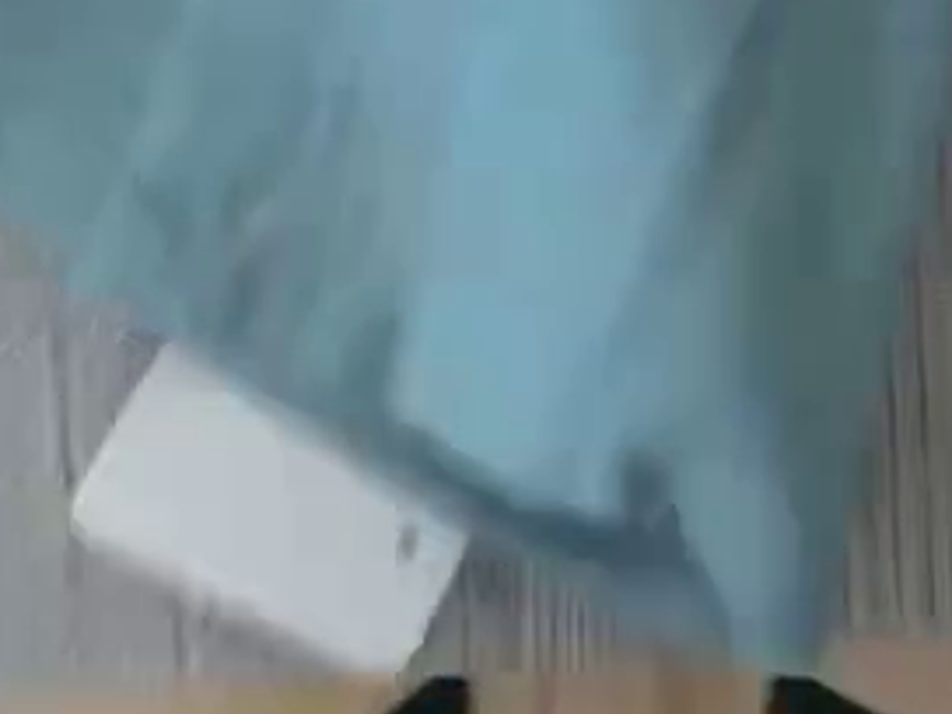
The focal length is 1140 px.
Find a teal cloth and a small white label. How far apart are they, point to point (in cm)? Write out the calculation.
Teal cloth: pixel (474, 148), depth ≈ 15.5 cm
Small white label: pixel (222, 498), depth ≈ 16.2 cm
Gap across the image ≈ 6.0 cm
Depth gap = 16.2 − 15.5 = 0.7 cm
Total distance = √(gap across the image² + depth gap²) = √(6.0² + 0.7²) = 6.0 cm
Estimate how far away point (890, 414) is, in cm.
15.6
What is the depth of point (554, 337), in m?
0.15
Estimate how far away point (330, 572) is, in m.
0.16
